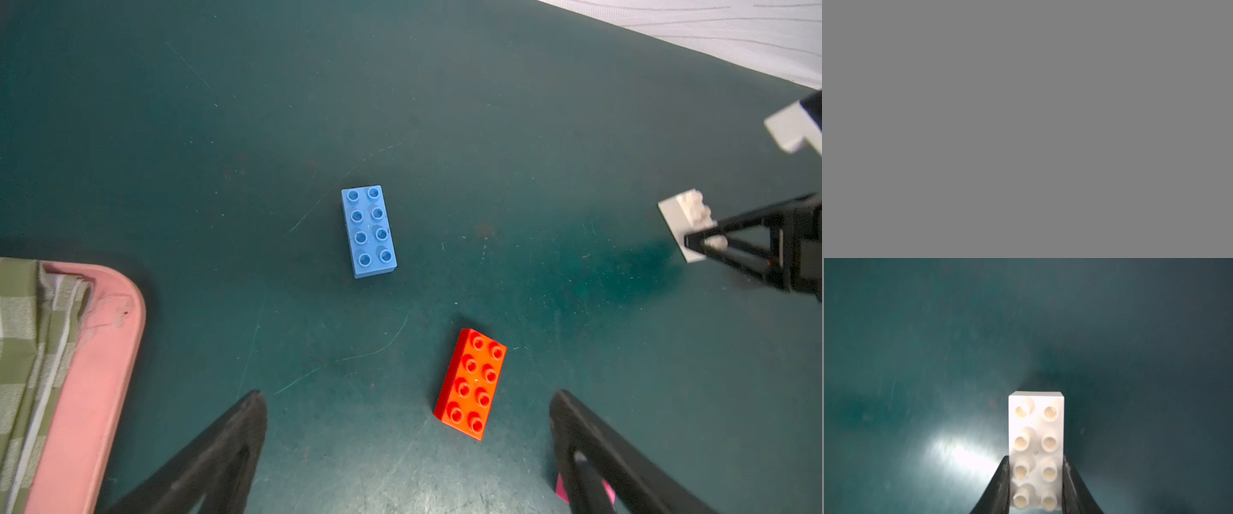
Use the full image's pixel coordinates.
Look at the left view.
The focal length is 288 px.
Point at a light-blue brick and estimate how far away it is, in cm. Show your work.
Position in the image: (368, 232)
Edges: (362, 186), (376, 274)
Size in pixels = sqrt((376 - 362)^2 + (274 - 186)^2) = 89 px
Actual size ≈ 6.7 cm
Depth = focal length * actual size / size in pixels = 288 * 6.7 / 89 = 21.7 cm
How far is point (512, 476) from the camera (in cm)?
21.2
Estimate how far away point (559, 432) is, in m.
0.092
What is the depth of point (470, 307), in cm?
23.8
